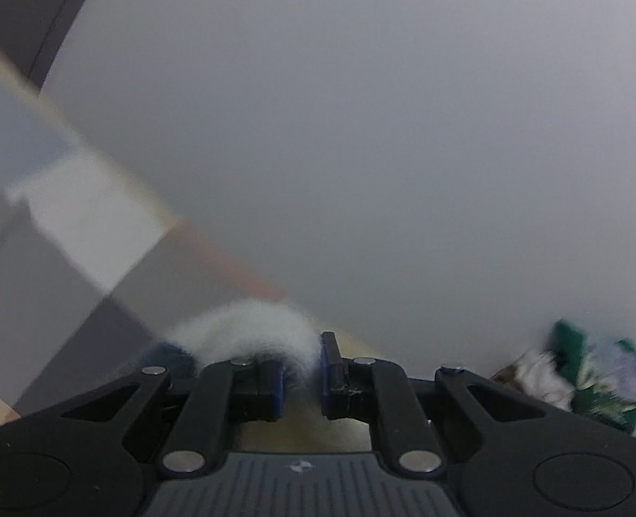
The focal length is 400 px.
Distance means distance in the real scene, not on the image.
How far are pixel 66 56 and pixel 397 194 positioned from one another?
98.1 cm

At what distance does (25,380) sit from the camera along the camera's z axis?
250 mm

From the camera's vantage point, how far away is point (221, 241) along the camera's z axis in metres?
1.05

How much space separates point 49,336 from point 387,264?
0.87 metres

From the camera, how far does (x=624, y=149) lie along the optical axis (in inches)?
33.06

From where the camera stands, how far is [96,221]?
1.426 ft

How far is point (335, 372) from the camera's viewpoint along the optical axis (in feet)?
0.36

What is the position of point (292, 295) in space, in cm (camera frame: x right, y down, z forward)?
(-7.1, 10.2, 110.5)

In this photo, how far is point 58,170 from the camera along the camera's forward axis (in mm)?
438

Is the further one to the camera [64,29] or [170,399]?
[64,29]

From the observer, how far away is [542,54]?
772mm

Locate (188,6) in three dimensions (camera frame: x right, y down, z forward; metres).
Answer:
(-0.307, -0.606, 0.792)

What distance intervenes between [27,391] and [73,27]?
1.02 metres

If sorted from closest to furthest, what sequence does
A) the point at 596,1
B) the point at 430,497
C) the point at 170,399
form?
1. the point at 430,497
2. the point at 170,399
3. the point at 596,1

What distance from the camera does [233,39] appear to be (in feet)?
2.72

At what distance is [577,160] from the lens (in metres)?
0.88

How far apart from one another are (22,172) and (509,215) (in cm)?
103.8

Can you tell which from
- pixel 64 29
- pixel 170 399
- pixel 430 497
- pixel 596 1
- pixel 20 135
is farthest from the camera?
pixel 64 29

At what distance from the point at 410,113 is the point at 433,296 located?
0.50m

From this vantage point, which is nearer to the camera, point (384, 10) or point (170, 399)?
point (170, 399)

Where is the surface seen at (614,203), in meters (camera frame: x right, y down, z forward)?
(0.851, -0.152, 0.913)

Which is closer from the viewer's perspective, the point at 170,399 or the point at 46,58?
the point at 170,399

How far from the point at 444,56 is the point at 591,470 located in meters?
0.94
